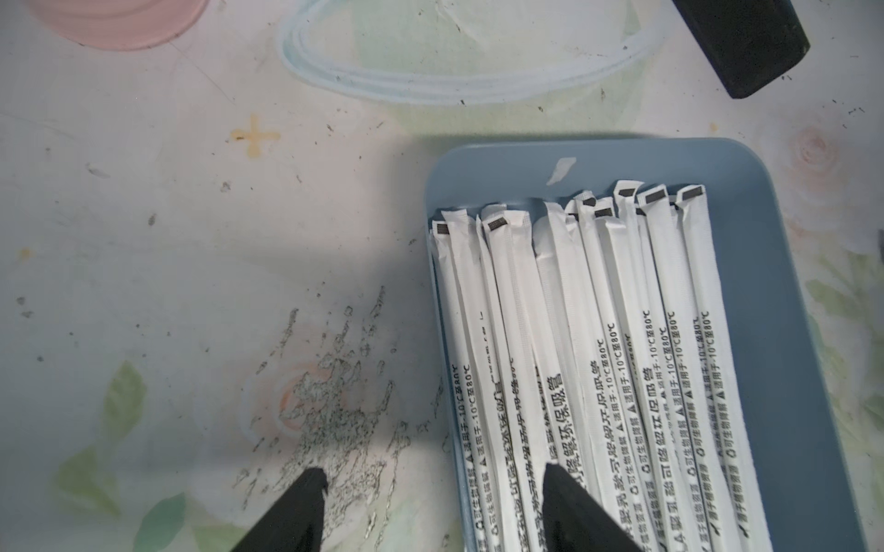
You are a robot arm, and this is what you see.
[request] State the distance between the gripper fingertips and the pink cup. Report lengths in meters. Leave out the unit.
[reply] 0.237
